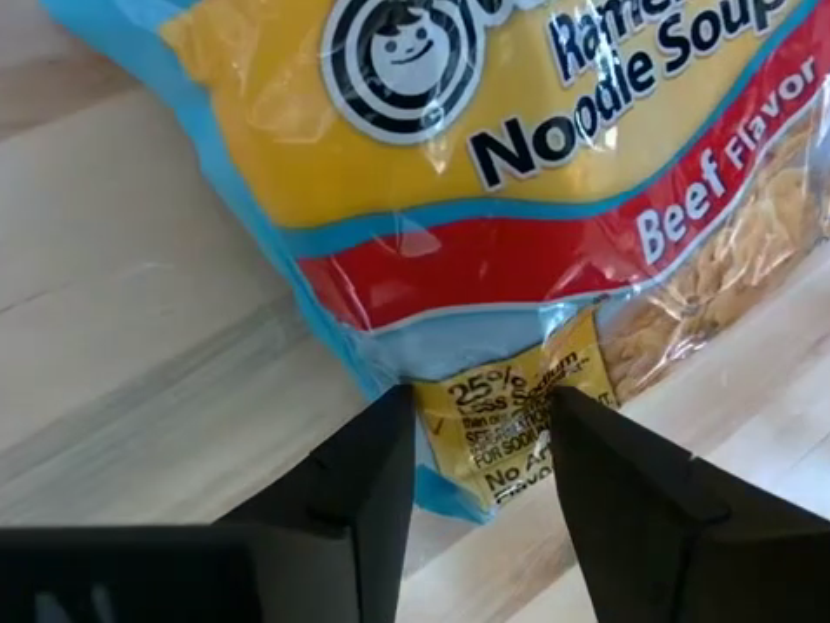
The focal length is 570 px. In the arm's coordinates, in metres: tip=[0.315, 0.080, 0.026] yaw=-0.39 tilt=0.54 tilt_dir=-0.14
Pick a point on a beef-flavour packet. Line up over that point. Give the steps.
Beef-flavour packet: pixel (531, 176)
Spot straight below the gripper: (482, 414)
Error right in the image ≈ -0.003 m
Error up in the image ≈ 0.044 m
Image right, in the arm's axes = (cos(yaw), sin(yaw)) = (cos(-0.39), sin(-0.39)) = (0.925, -0.380)
Image up, in the arm's axes = (-sin(yaw), cos(yaw)) = (0.380, 0.925)
Move = error right · image right + error up · image up = -0.003 · (0.925, -0.380) + 0.044 · (0.380, 0.925) = (0.014, 0.042) m
Target = tip + move = (0.315, 0.080) + (0.014, 0.042) = (0.329, 0.122) m
Distance to move = √(0.014² + 0.042²) = 0.044 m
Already lined up (within 0.02 m)? 0.044 ≥ 0.02, so no
